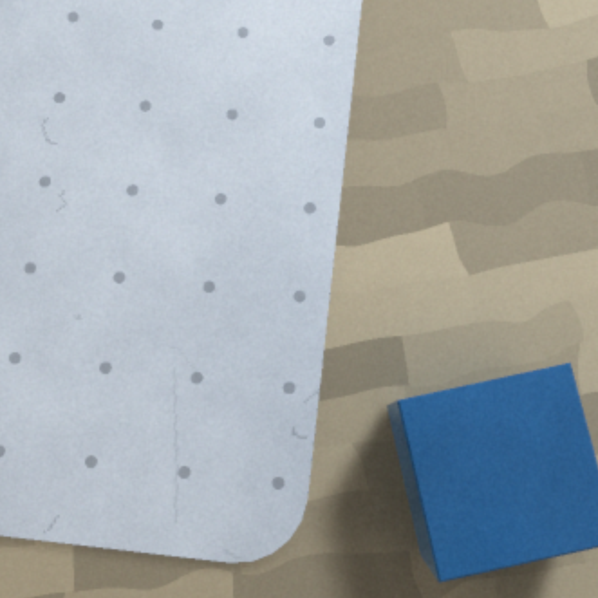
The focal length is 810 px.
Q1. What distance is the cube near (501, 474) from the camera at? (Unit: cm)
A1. 16.4 cm.

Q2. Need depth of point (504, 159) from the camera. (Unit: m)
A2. 0.213 m.

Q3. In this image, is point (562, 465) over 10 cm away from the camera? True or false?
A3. True.

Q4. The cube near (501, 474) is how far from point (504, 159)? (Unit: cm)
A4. 8.8 cm.

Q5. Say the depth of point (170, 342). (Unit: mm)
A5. 208 mm.

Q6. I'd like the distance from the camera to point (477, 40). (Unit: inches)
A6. 8.6 in.

